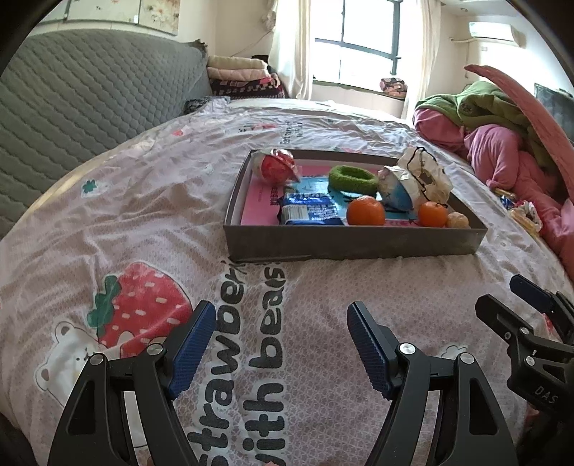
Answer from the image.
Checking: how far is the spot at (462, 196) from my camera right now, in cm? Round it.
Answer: 34 cm.
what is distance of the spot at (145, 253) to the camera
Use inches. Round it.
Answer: 7 in.
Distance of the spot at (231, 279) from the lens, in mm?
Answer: 155 mm.
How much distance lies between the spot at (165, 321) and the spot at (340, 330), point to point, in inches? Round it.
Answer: 5 in.
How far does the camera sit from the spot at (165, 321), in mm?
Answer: 123 mm.
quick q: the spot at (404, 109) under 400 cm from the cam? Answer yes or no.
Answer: Yes.
